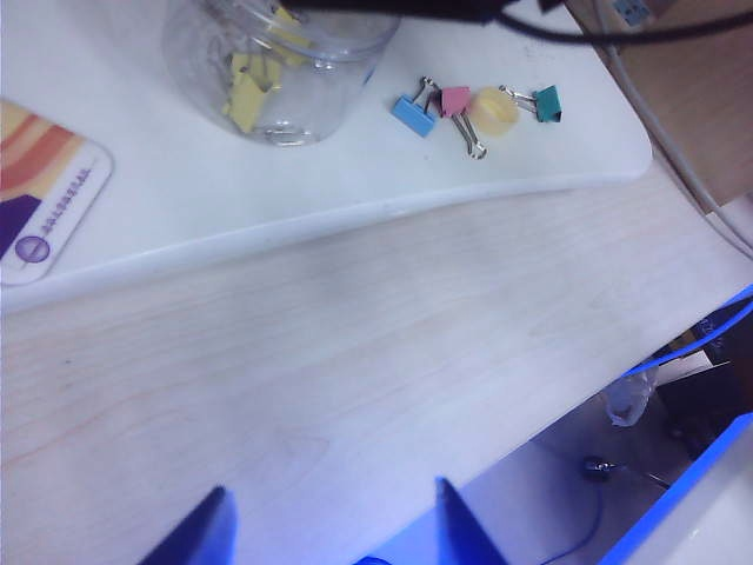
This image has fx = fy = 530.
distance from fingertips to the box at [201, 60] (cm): 24.1
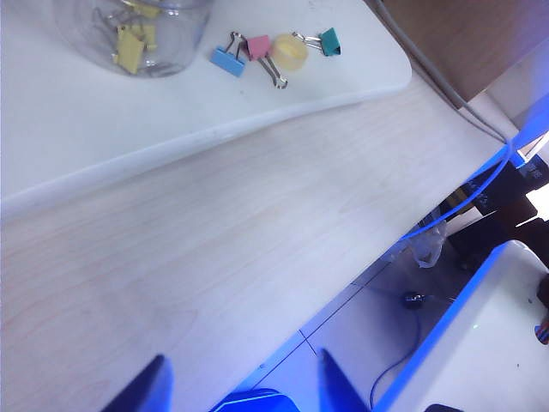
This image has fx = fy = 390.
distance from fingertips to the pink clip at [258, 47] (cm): 29.3
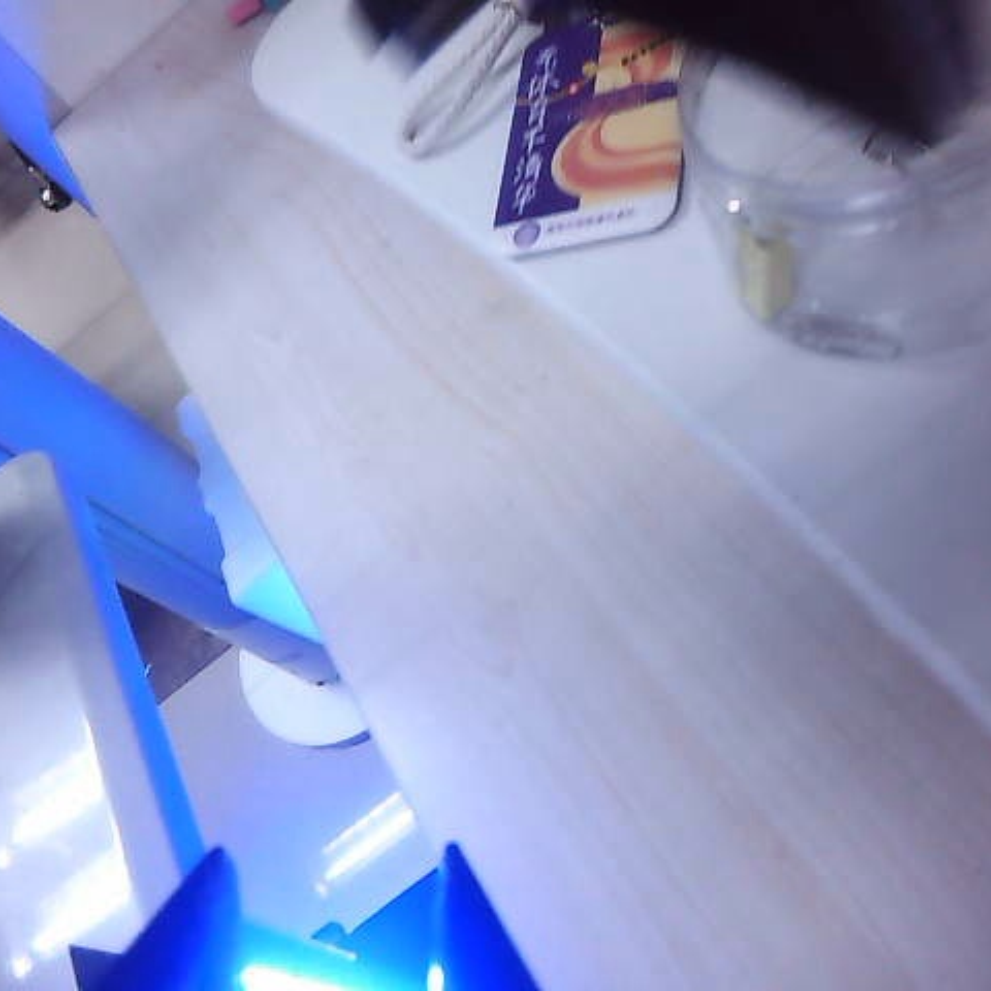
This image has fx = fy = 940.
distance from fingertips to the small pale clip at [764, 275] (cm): 24.7
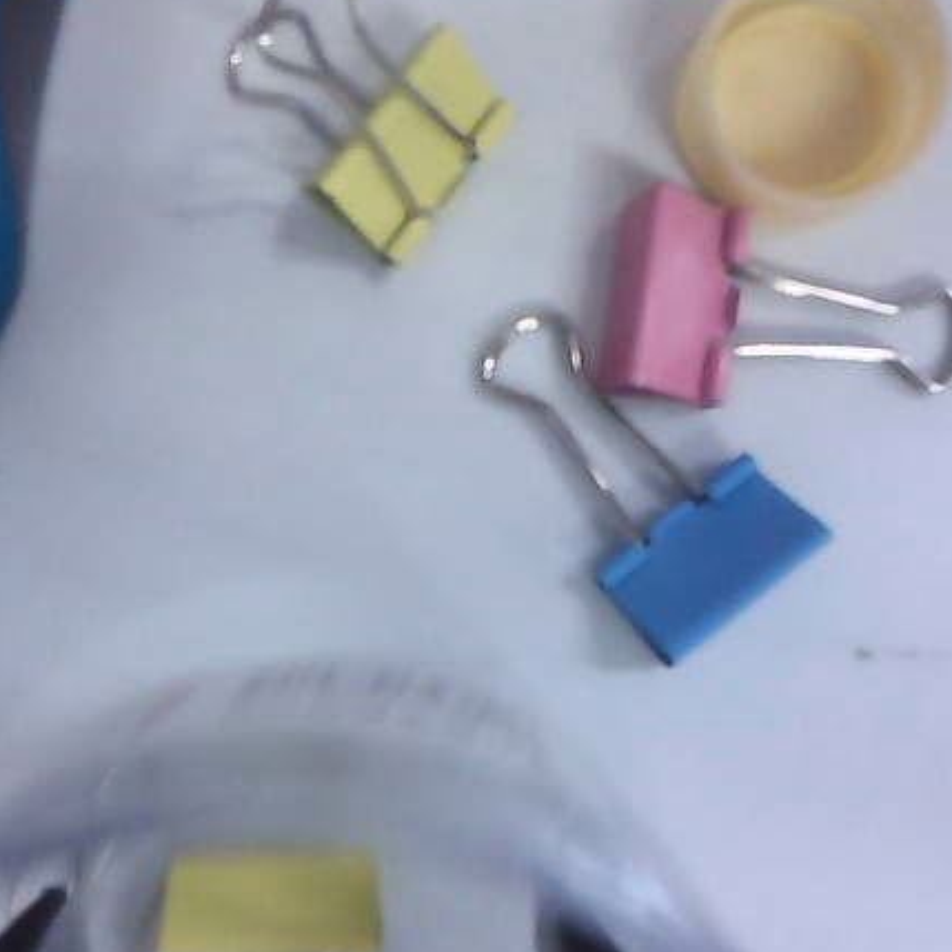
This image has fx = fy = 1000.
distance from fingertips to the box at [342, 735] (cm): 4.0
